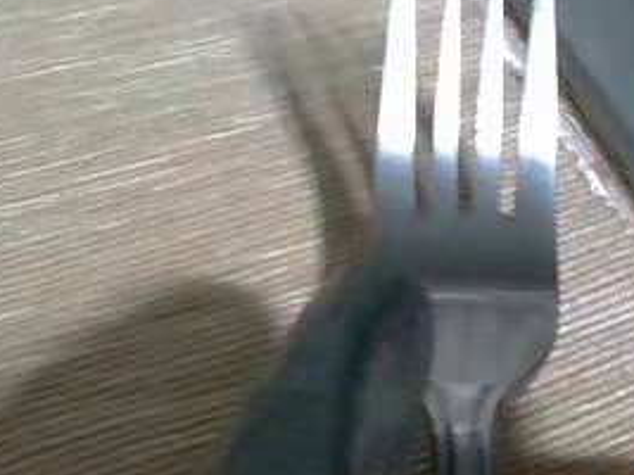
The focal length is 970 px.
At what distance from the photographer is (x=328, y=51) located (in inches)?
6.92

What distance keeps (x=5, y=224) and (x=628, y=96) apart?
0.11 meters

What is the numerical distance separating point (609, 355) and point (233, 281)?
2.27 inches

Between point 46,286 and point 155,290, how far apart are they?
0.054ft

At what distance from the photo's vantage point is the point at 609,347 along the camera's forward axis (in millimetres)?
137

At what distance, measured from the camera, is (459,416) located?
116 millimetres

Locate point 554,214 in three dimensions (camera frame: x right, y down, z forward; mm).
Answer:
(35, -3, 140)

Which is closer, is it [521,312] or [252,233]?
[521,312]

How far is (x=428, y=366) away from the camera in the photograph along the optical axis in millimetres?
115

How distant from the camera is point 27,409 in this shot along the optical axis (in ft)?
0.45

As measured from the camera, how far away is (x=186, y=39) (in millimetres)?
179

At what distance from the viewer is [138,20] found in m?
0.18

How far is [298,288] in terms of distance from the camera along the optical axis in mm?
147

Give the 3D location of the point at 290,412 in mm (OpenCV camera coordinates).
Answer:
(-2, 14, 74)

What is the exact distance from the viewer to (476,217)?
14.1 cm

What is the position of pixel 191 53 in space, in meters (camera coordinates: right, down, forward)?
(-0.023, -0.033, 0.177)

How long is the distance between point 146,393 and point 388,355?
0.187 ft

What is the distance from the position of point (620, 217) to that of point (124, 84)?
0.09 meters

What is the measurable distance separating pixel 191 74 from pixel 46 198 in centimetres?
3.4
